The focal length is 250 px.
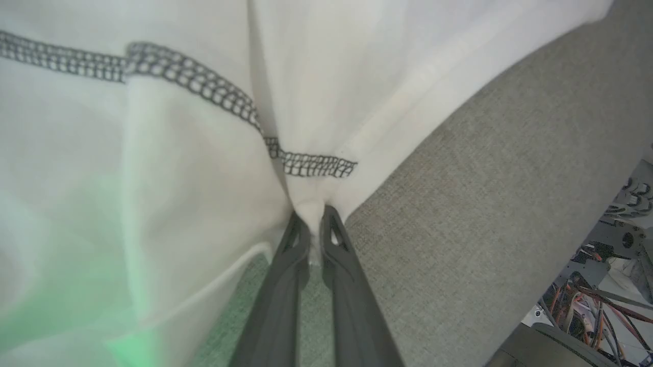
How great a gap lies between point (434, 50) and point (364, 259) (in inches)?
3.38

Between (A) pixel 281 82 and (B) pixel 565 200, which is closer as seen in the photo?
(A) pixel 281 82

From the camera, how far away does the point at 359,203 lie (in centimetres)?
9.9

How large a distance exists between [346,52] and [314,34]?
12mm

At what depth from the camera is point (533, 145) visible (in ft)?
0.351

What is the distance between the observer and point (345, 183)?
0.321ft

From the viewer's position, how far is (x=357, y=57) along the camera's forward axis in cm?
8.9

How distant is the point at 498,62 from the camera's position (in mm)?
99

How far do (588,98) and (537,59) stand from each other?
0.034m

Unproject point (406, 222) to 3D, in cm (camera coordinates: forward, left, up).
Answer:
(10.3, -3.4, -1.8)

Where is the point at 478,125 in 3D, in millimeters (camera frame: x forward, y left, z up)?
(102, -64, 22)

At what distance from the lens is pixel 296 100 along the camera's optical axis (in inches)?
3.42

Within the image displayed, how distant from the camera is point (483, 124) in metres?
0.102

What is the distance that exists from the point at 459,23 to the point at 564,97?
2.45 inches

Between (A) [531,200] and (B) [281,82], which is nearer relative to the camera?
(B) [281,82]

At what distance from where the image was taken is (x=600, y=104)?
11.1 centimetres

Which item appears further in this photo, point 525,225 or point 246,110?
point 525,225

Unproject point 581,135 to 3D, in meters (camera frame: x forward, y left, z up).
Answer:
(0.110, -0.119, 0.020)

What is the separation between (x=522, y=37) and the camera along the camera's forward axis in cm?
9.8

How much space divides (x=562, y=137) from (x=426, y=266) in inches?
3.38

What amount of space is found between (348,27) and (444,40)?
0.126 feet
